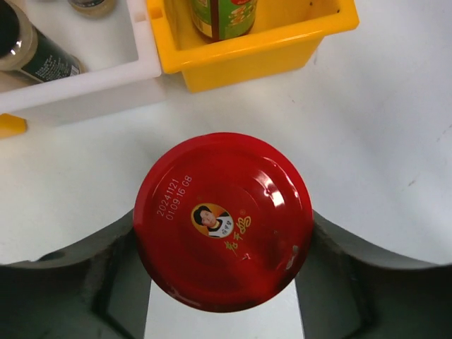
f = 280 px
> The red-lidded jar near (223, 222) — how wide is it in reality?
6.4 cm
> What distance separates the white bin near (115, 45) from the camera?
23.2 cm
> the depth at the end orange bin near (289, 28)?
16.0 cm
